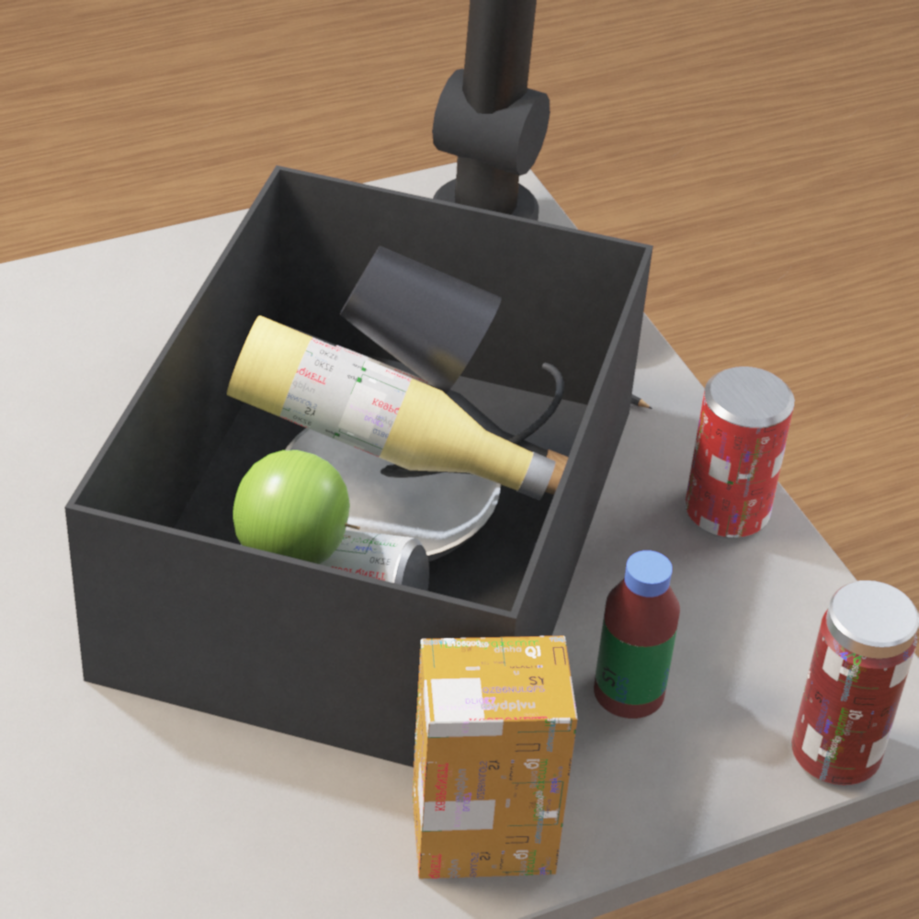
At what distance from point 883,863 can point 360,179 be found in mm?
1354

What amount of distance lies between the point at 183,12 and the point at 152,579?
2.236 m

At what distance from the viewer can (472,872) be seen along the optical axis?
53.16 inches

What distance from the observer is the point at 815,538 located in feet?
5.243

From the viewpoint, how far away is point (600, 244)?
5.194ft

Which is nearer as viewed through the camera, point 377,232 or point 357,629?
point 357,629

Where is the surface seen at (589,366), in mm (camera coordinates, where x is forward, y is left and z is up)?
(1664, -103, 74)

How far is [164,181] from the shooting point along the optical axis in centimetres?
309.1

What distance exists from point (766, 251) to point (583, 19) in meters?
0.658

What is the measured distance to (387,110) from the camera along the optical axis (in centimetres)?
325.6

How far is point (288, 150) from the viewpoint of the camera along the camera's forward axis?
10.384ft

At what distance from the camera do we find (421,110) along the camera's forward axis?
326.0 cm

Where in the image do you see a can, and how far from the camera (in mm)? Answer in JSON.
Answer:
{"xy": [738, 451], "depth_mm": 1528}

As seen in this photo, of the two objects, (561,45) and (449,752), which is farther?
(561,45)

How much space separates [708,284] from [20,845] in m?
1.814

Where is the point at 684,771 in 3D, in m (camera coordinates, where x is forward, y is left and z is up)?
(1.427, -0.153, -0.212)

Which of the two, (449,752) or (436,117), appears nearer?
(449,752)

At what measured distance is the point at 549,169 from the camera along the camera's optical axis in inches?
124.53
